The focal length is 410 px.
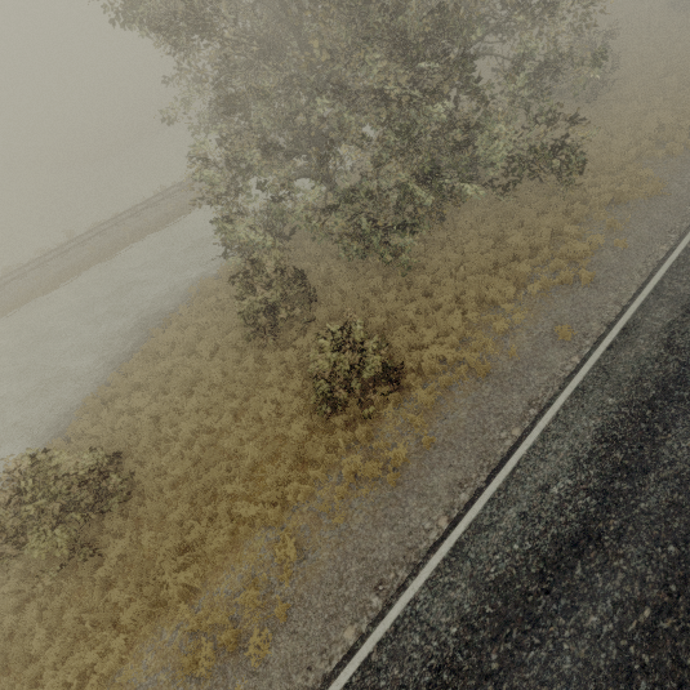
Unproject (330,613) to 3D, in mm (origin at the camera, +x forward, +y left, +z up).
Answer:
(8978, 306, -5625)

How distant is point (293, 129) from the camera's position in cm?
1518

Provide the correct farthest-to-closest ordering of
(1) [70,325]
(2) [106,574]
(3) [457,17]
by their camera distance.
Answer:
(1) [70,325]
(3) [457,17]
(2) [106,574]

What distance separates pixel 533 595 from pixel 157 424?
11568 mm

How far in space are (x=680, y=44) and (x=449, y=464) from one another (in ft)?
108

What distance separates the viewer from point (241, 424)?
1335 cm

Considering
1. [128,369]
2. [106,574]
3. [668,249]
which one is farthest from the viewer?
[128,369]

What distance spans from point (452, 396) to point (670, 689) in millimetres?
6778

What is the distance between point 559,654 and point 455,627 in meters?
1.72

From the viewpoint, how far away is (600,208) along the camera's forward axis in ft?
53.1

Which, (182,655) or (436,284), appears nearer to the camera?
(182,655)

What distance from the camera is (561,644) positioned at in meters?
7.43

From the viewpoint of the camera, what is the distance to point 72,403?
17.1 meters

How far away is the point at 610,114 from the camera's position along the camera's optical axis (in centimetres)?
2139

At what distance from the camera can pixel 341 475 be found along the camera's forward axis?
11.2 meters

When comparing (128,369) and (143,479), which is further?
(128,369)

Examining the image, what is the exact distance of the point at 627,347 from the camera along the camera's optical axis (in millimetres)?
11238

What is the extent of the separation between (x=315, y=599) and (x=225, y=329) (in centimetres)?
1097

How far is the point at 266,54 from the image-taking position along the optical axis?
13.1m

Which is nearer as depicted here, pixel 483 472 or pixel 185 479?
pixel 483 472

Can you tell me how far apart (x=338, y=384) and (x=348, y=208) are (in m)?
6.64

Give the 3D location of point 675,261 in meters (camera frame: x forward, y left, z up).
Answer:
(12.96, -10.38, 2.66)

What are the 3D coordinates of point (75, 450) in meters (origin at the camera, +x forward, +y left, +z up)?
(14.91, 9.67, -3.76)
